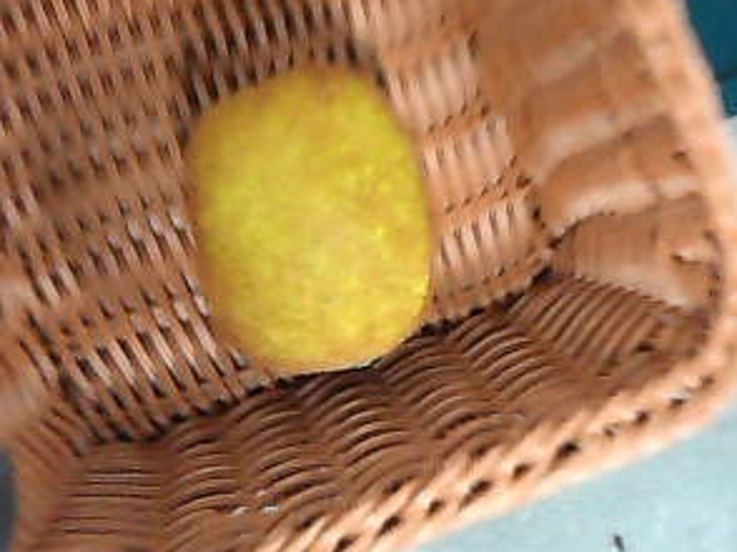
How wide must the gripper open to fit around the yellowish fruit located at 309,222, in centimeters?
5.3 centimetres.
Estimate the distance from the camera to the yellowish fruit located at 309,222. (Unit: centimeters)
24.7 centimetres.
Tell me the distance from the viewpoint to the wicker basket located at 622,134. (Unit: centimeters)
26.8 centimetres.
